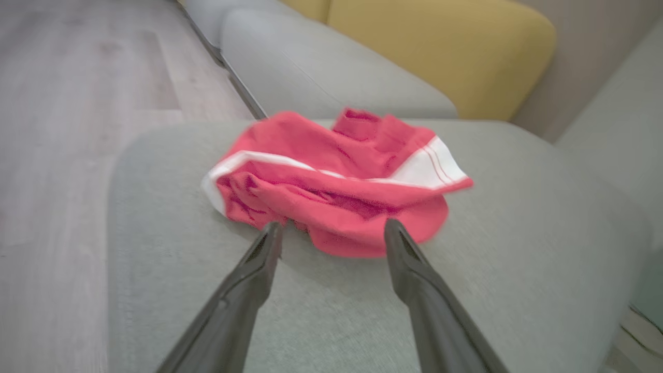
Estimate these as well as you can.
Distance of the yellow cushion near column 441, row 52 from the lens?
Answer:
The depth of the yellow cushion near column 441, row 52 is 949 millimeters.
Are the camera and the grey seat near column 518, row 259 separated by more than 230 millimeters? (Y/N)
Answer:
Y.
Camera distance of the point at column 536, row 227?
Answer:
From the lens, the point at column 536, row 227 is about 393 millimeters away.
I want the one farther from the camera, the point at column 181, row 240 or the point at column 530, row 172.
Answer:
For the point at column 181, row 240 versus the point at column 530, row 172, the deeper object is the point at column 530, row 172.
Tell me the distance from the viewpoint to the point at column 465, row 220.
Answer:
The range from the camera to the point at column 465, row 220 is 356 millimeters.
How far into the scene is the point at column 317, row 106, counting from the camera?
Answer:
In this image, the depth of the point at column 317, row 106 is roughly 686 millimeters.
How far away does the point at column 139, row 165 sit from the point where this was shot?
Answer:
Looking through the camera, the point at column 139, row 165 is about 307 millimeters away.
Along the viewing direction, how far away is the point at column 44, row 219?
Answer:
The point at column 44, row 219 lies at roughly 587 millimeters from the camera.
